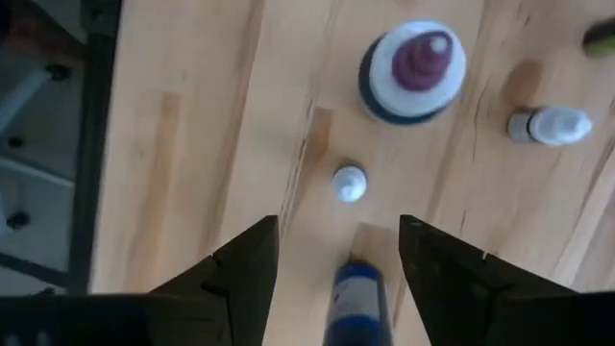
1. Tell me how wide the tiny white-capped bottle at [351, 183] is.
18mm
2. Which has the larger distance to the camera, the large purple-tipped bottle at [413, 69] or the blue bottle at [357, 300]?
the blue bottle
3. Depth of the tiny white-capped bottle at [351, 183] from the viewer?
155mm
